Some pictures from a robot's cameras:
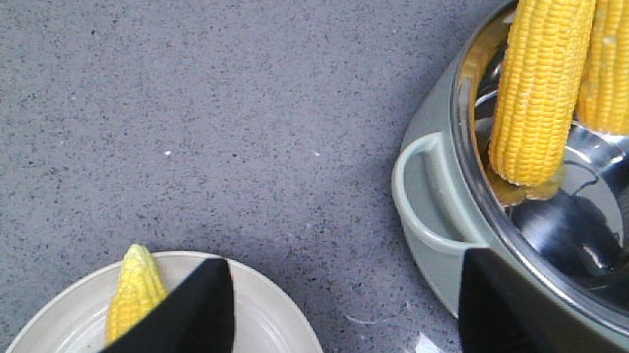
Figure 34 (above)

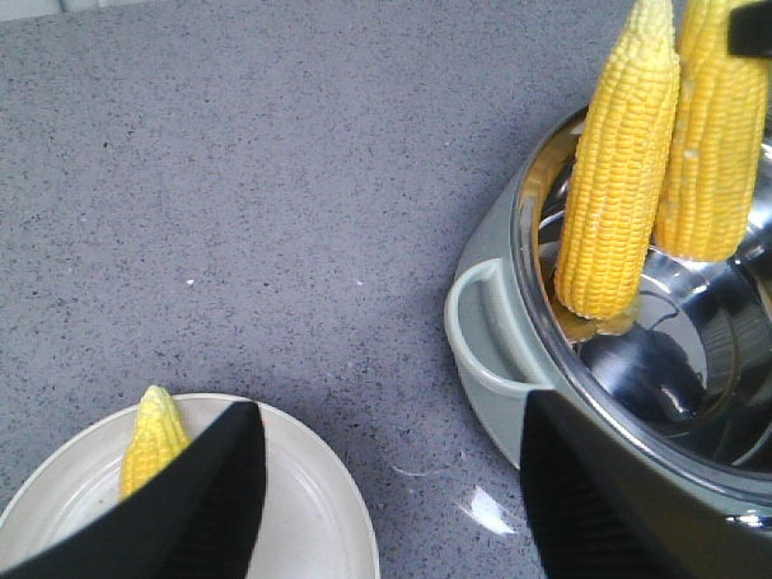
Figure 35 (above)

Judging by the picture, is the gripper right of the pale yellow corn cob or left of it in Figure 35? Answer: left
